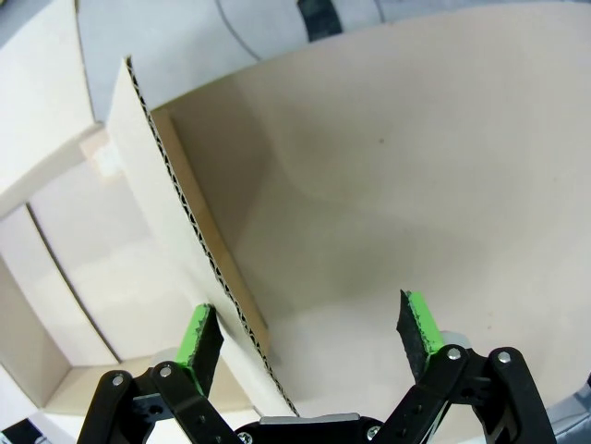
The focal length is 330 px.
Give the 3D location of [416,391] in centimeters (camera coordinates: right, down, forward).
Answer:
(3.3, 4.5, 8.1)

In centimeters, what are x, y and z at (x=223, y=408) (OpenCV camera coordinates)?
(-6.5, 15.8, 26.2)

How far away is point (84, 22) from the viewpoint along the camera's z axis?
24.1cm

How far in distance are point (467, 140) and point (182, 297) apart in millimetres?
324

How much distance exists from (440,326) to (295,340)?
16.5 cm

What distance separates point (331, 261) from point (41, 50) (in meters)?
0.311

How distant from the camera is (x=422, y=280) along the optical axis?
0.320 m

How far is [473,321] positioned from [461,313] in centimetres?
2.3

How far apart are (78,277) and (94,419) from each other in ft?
1.122

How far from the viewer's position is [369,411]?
0.404m

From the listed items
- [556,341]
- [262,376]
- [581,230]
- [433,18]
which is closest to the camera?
[262,376]

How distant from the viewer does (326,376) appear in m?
0.380

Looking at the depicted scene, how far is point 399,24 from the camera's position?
9.13 inches

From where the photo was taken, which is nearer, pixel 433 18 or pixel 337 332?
pixel 433 18

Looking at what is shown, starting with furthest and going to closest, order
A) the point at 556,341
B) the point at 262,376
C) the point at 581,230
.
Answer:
the point at 556,341 → the point at 581,230 → the point at 262,376

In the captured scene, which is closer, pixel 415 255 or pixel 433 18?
pixel 433 18

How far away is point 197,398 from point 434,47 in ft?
0.950

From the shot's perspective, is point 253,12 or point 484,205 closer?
point 253,12

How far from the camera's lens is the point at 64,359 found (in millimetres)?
406

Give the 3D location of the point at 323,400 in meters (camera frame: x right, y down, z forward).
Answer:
(0.036, 0.225, 0.399)

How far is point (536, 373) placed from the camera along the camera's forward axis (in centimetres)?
36.7

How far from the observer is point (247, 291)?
1.104ft

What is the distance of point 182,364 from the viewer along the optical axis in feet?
0.339
